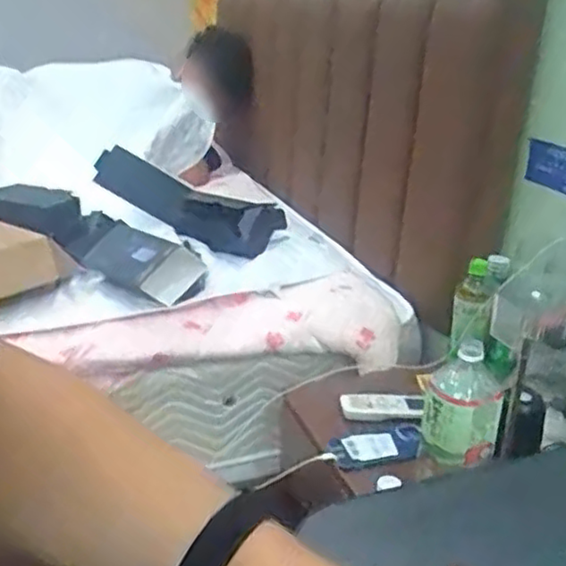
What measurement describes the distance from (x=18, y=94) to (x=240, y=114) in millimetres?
597

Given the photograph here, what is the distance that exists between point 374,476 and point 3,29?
1784 mm

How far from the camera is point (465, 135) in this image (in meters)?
1.271

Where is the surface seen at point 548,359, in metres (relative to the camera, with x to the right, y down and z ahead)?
(0.393, 0.114, 0.963)

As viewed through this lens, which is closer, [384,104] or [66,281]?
[66,281]

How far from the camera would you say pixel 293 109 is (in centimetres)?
188.5

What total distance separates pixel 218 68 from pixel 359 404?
155.4cm

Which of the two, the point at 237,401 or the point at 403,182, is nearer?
the point at 237,401

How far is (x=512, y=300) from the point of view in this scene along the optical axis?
914 millimetres

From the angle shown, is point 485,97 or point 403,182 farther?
point 403,182

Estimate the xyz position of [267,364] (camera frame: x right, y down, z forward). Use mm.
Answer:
(-23, 136, 1143)

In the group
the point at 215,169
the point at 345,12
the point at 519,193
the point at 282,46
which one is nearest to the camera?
the point at 519,193

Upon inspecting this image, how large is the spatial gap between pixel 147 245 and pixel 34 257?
190 mm

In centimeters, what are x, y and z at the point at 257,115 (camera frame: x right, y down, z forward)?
(-6.7, -49.2, 206.6)

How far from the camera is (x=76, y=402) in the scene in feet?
1.290

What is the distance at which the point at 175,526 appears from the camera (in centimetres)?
36.5

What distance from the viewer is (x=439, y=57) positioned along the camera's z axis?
1.280 metres

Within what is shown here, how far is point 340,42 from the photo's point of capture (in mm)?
1688

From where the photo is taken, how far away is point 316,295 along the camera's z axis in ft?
4.102

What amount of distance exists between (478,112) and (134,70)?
1204mm

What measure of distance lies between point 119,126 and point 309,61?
57.2 cm

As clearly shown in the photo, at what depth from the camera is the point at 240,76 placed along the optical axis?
7.074 feet

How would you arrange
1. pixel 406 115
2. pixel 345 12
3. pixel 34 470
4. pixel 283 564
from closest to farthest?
pixel 283 564 → pixel 34 470 → pixel 406 115 → pixel 345 12
